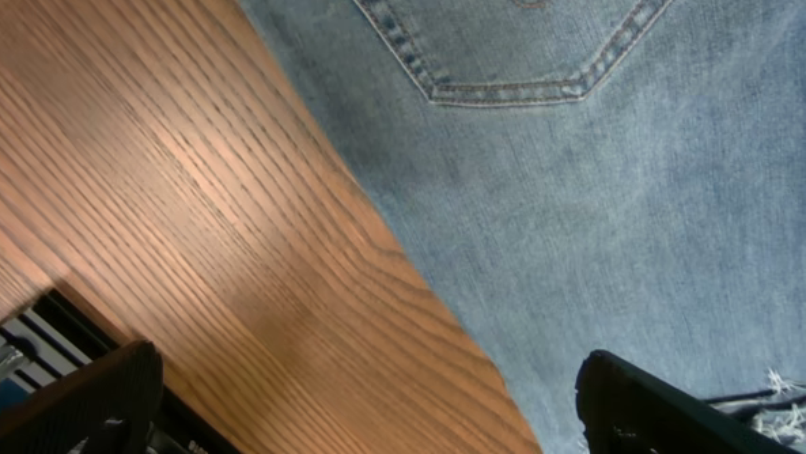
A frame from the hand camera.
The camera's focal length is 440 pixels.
If the jeans at pixel 556,105 is the target, which direction of camera turn would correct the aim, right or left?
right

If the jeans at pixel 556,105 had to be moved to sit on the centre marker, should it go left or right?
left

